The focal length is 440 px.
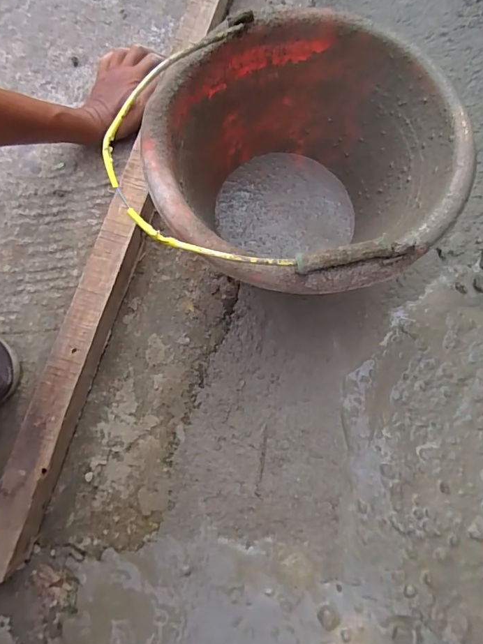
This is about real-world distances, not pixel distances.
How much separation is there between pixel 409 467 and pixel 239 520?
19.3 centimetres

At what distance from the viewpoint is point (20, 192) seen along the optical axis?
565 millimetres

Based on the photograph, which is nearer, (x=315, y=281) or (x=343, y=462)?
(x=315, y=281)

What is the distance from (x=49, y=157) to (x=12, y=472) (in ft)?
1.296

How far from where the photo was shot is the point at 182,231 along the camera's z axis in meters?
0.351

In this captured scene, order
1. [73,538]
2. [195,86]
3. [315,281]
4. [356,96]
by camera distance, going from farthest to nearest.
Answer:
[73,538]
[356,96]
[195,86]
[315,281]

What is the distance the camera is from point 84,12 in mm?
605

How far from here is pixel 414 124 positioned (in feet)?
1.399

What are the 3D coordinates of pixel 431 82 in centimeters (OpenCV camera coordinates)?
(18.1, -23.3, 39.0)

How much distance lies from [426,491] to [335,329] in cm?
19.3

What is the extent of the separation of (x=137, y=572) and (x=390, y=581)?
0.265 m

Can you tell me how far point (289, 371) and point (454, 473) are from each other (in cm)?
20.6

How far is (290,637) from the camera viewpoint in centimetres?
49.2

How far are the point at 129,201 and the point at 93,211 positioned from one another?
8.3cm

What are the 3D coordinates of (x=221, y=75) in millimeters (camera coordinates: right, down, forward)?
(-20, -251, 406)

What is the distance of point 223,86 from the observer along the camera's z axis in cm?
42.0

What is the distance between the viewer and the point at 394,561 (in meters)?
0.488

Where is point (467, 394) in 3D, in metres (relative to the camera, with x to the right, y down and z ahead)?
(0.261, 0.076, 0.520)

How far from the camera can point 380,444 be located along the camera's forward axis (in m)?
0.506

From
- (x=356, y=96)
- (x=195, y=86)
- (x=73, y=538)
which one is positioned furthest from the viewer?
(x=73, y=538)

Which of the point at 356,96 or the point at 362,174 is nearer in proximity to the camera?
the point at 356,96

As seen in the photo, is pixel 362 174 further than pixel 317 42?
Yes

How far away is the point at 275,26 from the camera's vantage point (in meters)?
0.387
